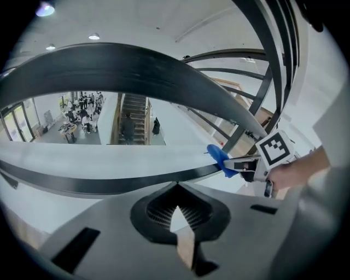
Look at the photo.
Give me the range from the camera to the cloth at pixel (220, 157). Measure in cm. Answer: about 26 cm
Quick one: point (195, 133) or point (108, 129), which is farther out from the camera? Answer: point (108, 129)
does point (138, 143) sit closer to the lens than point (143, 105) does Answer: yes
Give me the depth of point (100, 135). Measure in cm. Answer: about 168 cm
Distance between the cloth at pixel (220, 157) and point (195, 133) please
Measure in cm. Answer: about 57 cm
